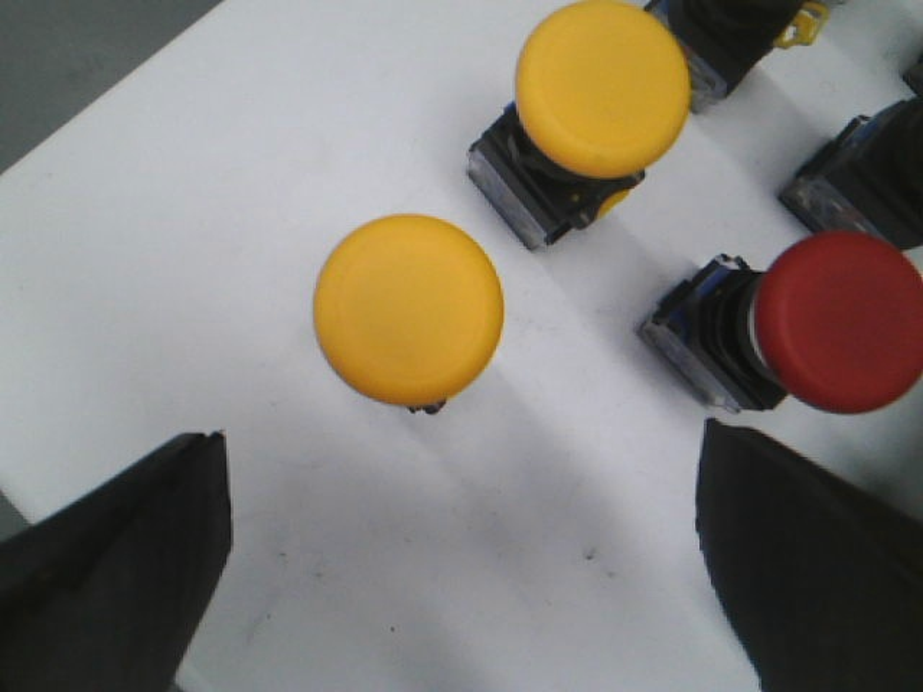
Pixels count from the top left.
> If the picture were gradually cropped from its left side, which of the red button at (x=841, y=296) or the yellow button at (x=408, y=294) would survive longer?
The red button.
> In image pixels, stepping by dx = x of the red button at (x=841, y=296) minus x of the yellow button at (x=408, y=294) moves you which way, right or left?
Right.
